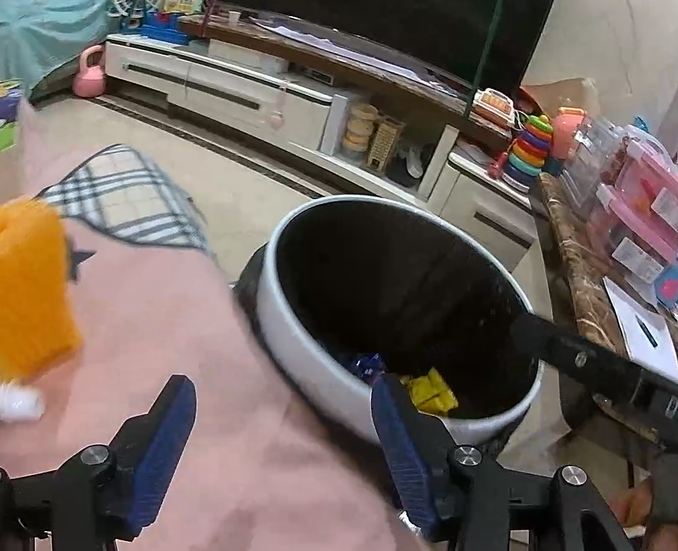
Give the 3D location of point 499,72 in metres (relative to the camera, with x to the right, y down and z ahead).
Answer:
(0.537, -0.644, 1.039)

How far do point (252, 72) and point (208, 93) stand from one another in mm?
210

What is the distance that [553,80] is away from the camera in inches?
40.41

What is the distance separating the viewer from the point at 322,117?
118.5cm

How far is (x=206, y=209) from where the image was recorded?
1064mm

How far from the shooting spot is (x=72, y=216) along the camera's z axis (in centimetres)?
22.2

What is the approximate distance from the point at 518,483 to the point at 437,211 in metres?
1.17

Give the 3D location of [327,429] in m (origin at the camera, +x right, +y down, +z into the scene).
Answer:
(-0.004, 0.076, 0.180)

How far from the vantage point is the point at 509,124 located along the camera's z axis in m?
1.03

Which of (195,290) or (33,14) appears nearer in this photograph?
(195,290)

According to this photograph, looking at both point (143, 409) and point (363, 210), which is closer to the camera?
point (143, 409)

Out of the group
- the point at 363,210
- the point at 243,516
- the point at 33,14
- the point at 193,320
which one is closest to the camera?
the point at 243,516

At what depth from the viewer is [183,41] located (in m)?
1.26

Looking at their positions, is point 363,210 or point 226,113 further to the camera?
point 226,113

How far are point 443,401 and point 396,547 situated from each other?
15.7cm

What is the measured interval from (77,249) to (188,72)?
1351 millimetres

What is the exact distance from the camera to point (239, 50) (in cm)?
118.3

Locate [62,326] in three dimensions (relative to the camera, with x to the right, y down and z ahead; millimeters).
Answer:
(-132, 24, 149)

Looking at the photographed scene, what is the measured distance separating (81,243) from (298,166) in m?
1.17

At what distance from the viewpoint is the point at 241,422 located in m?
0.17

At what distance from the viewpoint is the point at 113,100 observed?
55.65 inches

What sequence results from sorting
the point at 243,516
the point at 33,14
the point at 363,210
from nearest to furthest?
the point at 243,516 < the point at 363,210 < the point at 33,14

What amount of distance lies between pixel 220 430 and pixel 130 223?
160mm
